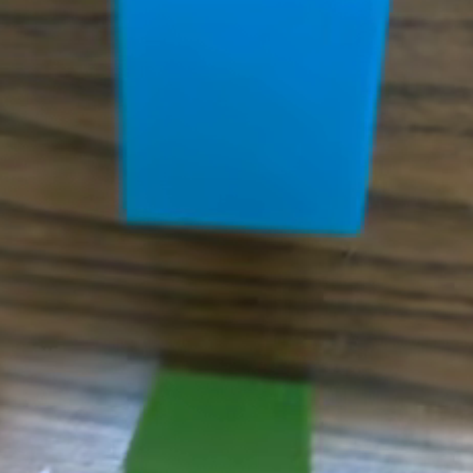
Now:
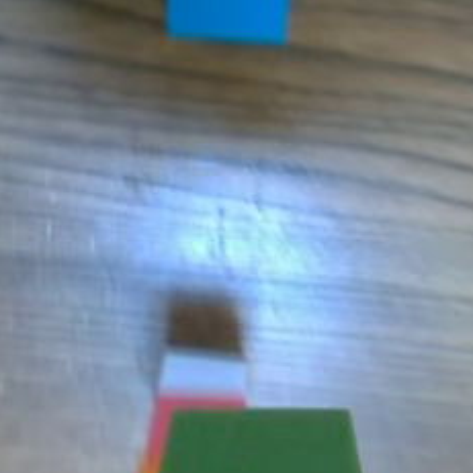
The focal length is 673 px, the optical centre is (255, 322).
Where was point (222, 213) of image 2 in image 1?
hidden
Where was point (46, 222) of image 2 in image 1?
out of view
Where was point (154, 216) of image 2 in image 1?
hidden
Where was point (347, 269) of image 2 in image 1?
out of view
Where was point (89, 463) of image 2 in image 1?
out of view
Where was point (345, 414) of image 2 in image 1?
moved
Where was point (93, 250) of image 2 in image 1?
out of view
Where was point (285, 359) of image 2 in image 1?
out of view
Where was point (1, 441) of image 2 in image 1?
out of view
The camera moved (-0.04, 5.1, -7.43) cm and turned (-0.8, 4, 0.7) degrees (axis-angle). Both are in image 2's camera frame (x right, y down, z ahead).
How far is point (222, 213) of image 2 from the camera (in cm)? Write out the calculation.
Match in image 1: hidden, so can't triangulate
Estimated depth ≈ 19.5 cm
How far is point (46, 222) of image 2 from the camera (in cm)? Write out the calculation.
Match in image 1: out of view, so can't triangulate
Estimated depth ≈ 19.5 cm
